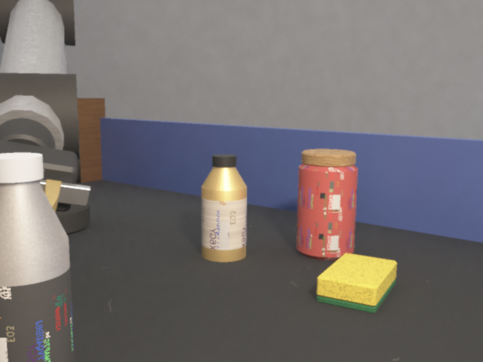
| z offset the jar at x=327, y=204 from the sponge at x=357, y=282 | 130 mm. |
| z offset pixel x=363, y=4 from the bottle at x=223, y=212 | 2604 mm. |
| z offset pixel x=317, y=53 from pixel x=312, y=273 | 2767 mm. |
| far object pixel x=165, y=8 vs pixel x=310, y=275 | Pixel x=165, y=8. |
